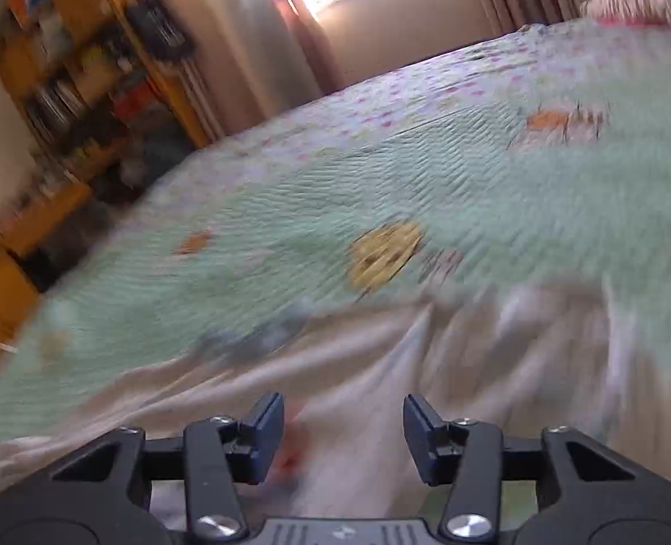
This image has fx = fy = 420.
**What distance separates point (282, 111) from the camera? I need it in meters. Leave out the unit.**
2.14

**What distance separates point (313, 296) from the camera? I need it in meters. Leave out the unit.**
0.37

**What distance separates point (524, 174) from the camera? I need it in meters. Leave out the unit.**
0.39

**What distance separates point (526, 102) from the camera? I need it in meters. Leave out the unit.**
0.55

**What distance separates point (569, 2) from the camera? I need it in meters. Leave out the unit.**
1.54

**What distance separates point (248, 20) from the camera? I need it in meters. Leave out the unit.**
1.93

